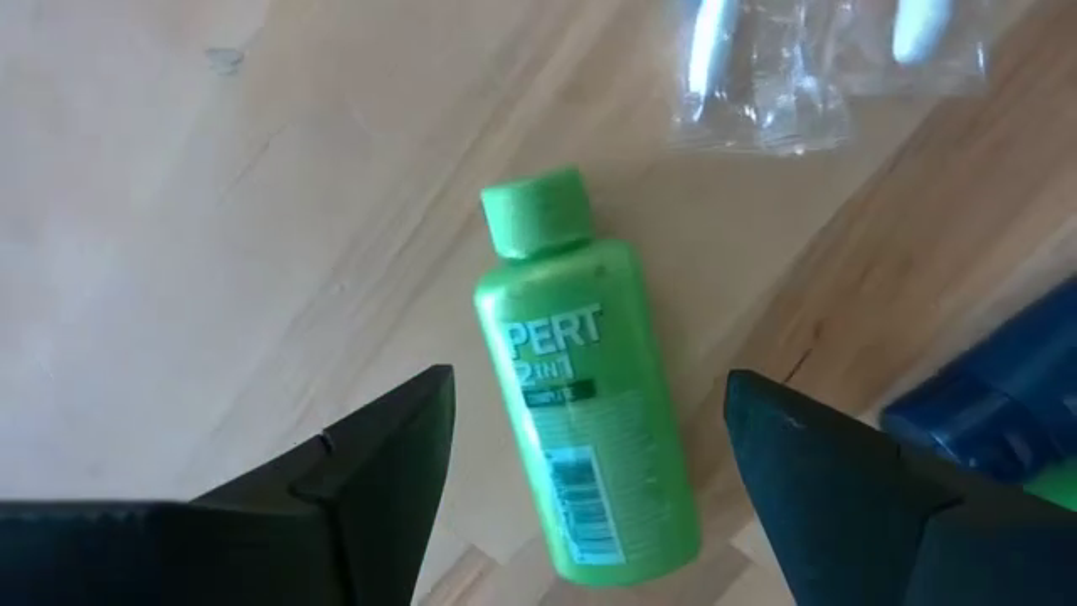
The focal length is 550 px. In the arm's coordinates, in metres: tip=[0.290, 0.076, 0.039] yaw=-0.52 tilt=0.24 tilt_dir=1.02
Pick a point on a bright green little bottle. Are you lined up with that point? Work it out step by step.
Bright green little bottle: at (579, 404)
Going straight down, the gripper lands at: (590, 398)
Offset right in the picture ~ -0.002 m
Offset up in the picture ~ -0.001 m
Picture right, in the arm's axes = (cos(yaw), sin(yaw)) = (cos(-0.52), sin(-0.52)) = (0.868, -0.497)
Picture up, in the arm's axes = (-sin(yaw), cos(yaw)) = (0.497, 0.868)
Move = offset right * picture right + offset up * picture up = -0.002 * (0.868, -0.497) + (-0.001) * (0.497, 0.868) = (-0.002, 0.000) m
New position = tip + move = (0.290, 0.076) + (-0.002, 0.000) = (0.288, 0.076) m
Length of the move = sqrt((-0.002)**2 + 0.000**2) = 0.002 m
Lined up (within 0.02 m)? 0.002 < 0.02, so yes
